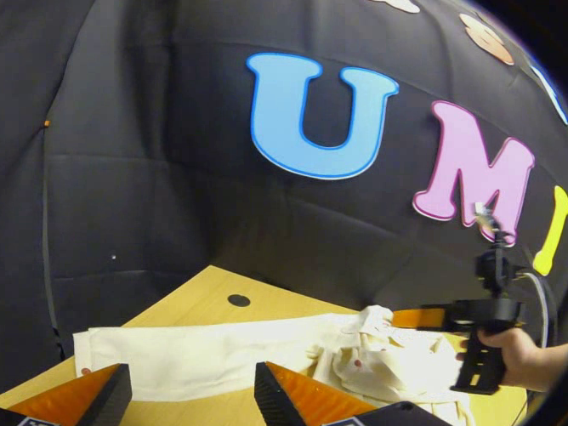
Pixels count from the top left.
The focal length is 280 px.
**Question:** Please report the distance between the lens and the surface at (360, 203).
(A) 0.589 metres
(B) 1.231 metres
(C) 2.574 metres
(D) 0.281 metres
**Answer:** A

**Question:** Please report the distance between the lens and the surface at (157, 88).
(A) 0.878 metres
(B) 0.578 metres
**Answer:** B

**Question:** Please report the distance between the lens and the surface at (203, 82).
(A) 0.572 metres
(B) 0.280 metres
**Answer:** A

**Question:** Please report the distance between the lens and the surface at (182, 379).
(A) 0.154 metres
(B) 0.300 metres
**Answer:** B

